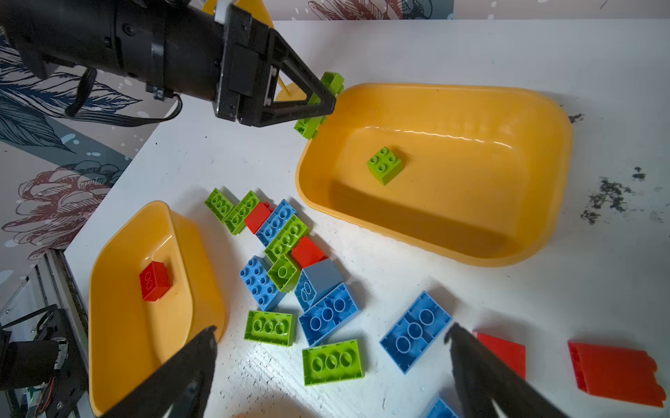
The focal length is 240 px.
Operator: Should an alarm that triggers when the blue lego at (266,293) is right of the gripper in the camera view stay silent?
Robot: yes
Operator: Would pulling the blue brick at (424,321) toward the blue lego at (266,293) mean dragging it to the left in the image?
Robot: yes
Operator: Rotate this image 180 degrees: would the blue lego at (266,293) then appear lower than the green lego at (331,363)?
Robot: yes
